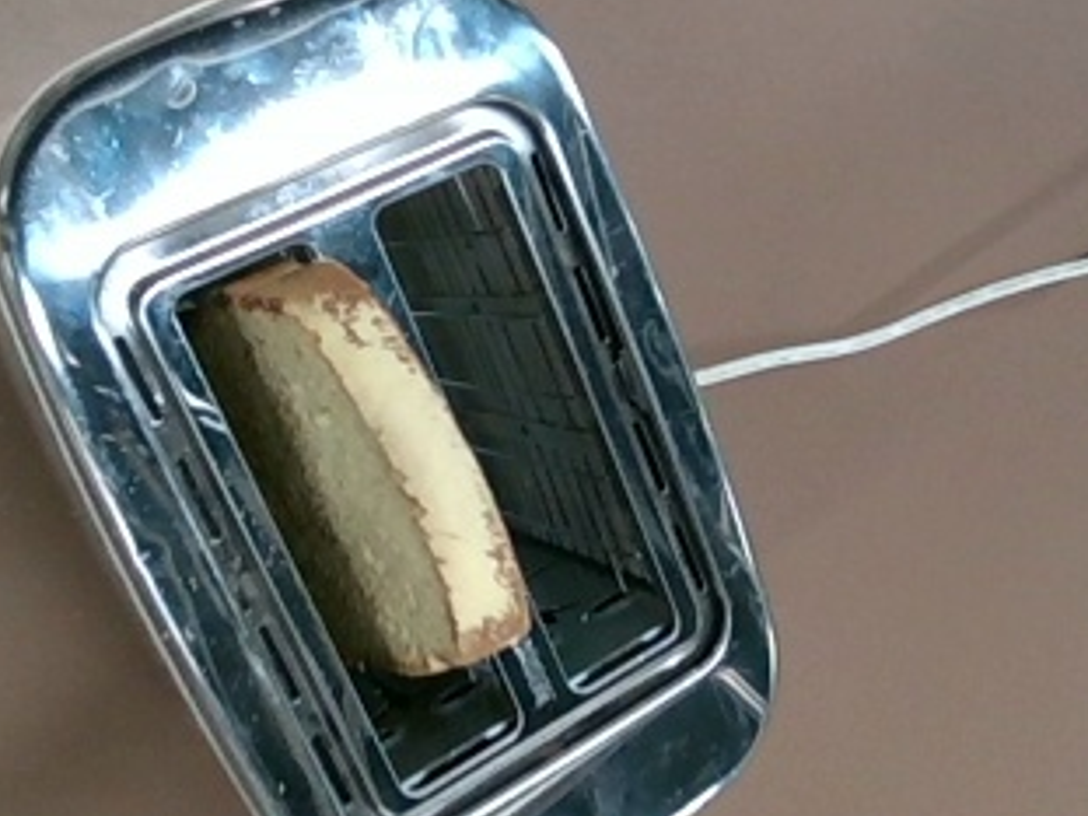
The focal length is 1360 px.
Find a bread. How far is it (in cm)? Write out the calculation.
Location: (337, 411)
Endpoints: (269, 271), (461, 664)
Span in the image = sqrt((461 - 269)^2 + (664 - 271)^2) = 437 px
Actual span: about 10.2 cm
Distance = focal length * actual span / span in the image = 1360 * 10.2 / 437 = 31.7 cm
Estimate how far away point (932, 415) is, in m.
0.636
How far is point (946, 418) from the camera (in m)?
0.640
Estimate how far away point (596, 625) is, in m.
0.392
